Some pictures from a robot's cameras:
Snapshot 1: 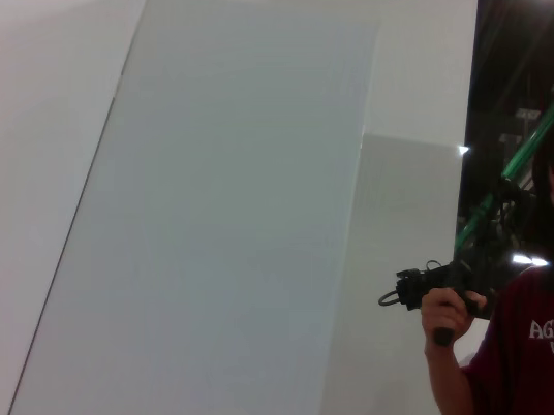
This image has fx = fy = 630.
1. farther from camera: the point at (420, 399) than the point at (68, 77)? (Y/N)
Y
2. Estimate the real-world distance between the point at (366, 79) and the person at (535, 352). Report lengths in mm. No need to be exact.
519 mm
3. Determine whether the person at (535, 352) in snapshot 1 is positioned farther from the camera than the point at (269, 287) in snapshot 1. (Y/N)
Y
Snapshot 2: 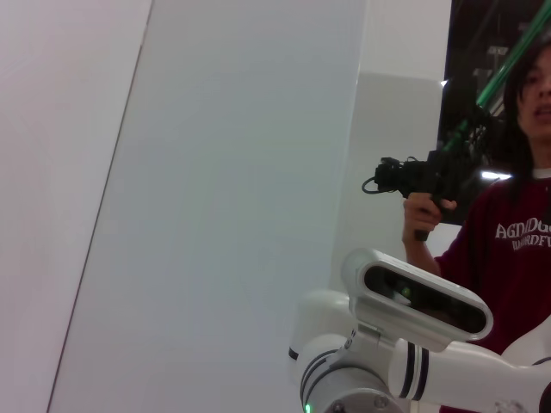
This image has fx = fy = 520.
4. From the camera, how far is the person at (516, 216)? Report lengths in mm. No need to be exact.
1032 mm
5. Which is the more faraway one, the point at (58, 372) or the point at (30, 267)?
the point at (58, 372)
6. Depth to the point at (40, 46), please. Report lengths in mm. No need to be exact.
641 mm
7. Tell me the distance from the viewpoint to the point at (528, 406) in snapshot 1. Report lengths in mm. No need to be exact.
1029 mm
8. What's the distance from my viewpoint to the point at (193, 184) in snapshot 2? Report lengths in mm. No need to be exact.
883 mm
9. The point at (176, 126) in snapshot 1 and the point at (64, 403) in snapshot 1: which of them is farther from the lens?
the point at (176, 126) in snapshot 1
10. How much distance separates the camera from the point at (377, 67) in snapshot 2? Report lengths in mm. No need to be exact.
2048 mm
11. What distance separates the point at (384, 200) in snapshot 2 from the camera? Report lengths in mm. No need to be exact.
1907 mm
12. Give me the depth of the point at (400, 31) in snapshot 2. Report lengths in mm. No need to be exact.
2090 mm
